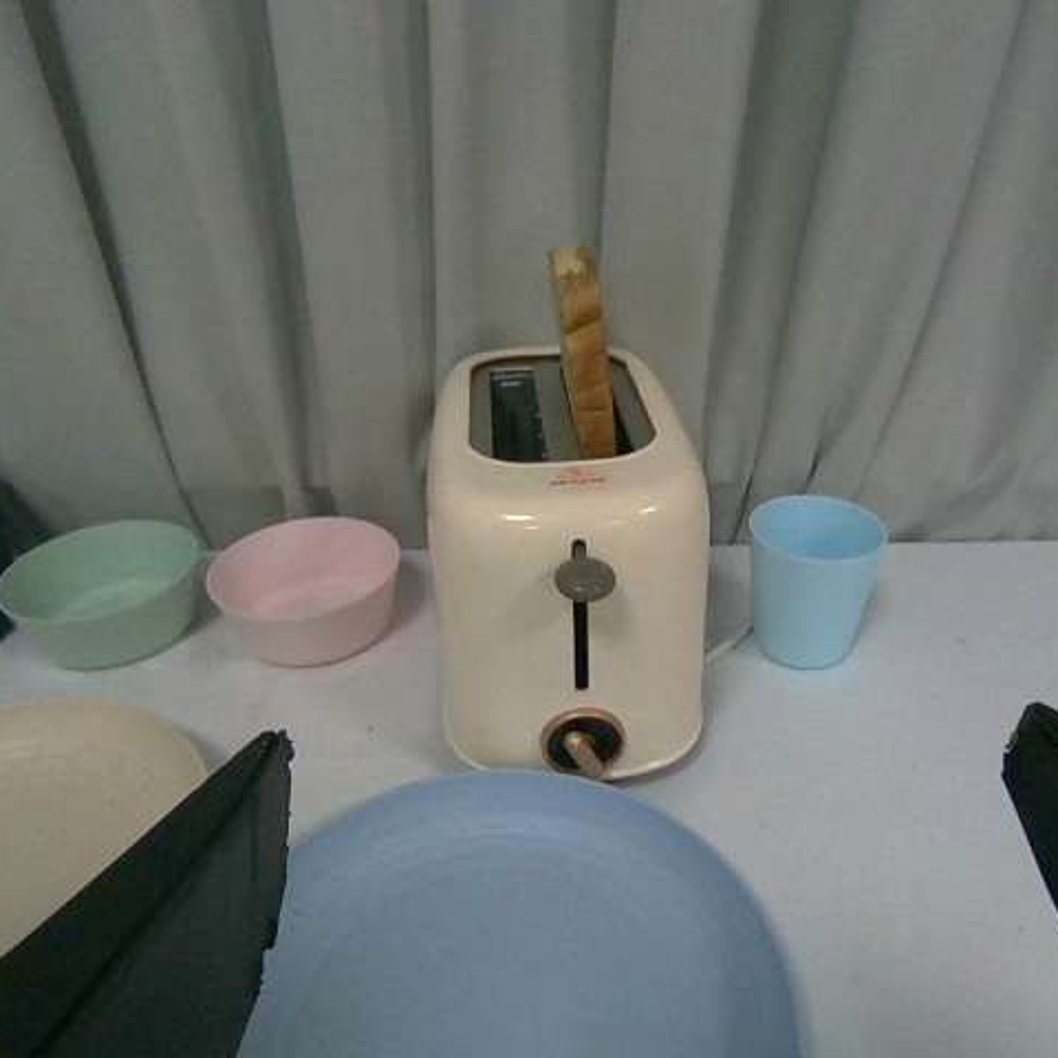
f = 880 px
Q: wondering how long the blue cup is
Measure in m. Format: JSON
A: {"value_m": 0.101}
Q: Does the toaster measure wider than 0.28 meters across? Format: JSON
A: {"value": false}
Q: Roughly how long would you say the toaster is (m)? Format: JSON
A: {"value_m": 0.186}
